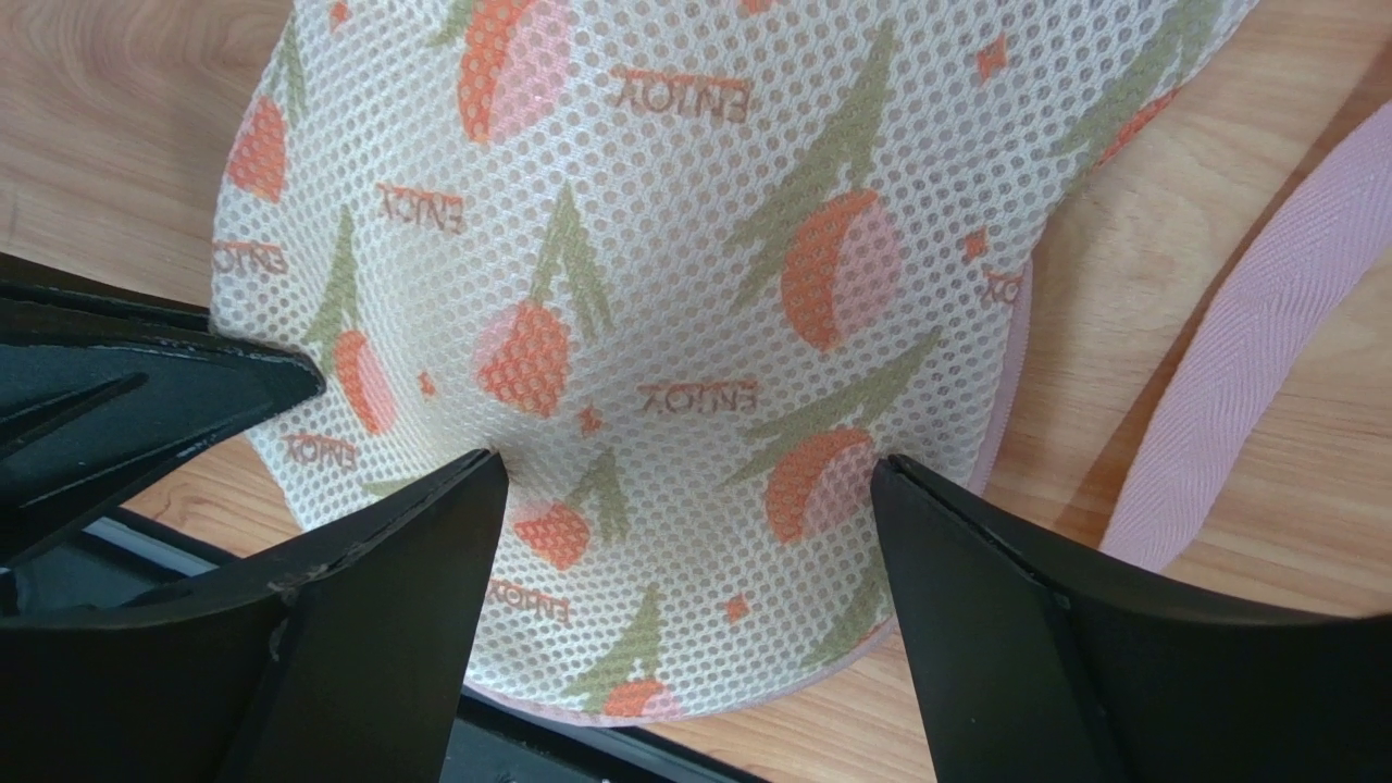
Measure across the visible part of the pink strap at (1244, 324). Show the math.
Real size ≈ 2.0 cm
Opposite edges: (1211, 302), (1296, 359)
Apparent size = sqrt((1296 - 1211)^2 + (359 - 302)^2) = 102 px
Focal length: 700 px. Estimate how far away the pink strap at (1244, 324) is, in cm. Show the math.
Depth = focal length * real size / apparent size = 700 * 2.0 / 102 = 13.7 cm
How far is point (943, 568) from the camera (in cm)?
10.7
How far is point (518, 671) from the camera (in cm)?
16.9
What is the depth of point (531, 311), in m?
0.14
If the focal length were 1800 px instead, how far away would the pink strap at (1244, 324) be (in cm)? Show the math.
Depth = focal length * real size / apparent size = 1800 * 2.0 / 102 = 35.3 cm
